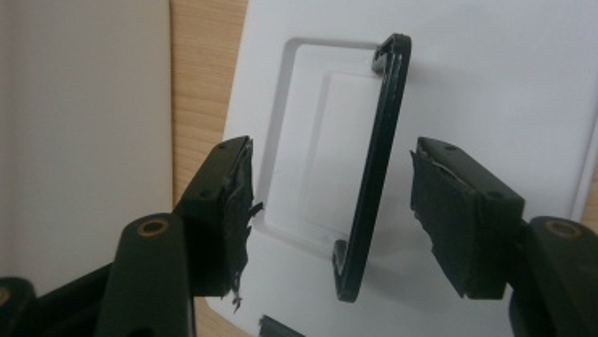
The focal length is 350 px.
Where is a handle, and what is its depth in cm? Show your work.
Position in the image: (376, 168)
Edge pixels: (341, 300), (396, 34)
Span in pixels = sqrt((396 - 341)**2 + (300 - 34)**2) = 272 px
Actual span ~ 10.4 cm
Distance = focal length * actual span / span in pixels = 350 * 10.4 / 272 = 13.4 cm
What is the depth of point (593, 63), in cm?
13.1
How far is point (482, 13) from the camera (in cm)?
14.7
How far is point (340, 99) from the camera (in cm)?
18.0
